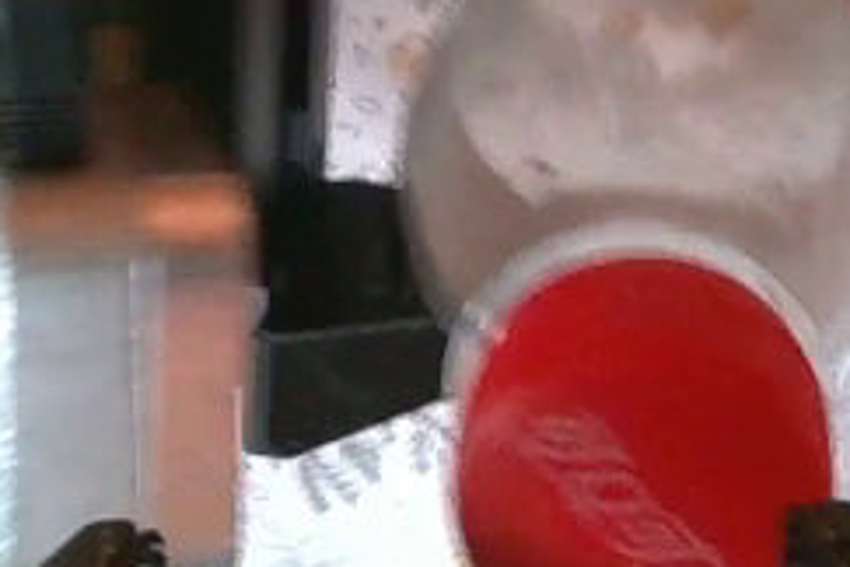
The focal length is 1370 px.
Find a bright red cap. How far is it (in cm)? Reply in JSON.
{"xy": [641, 456], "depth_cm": 9.7}
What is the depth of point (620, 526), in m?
0.098
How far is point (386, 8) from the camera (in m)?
0.397
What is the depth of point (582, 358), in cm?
9.9
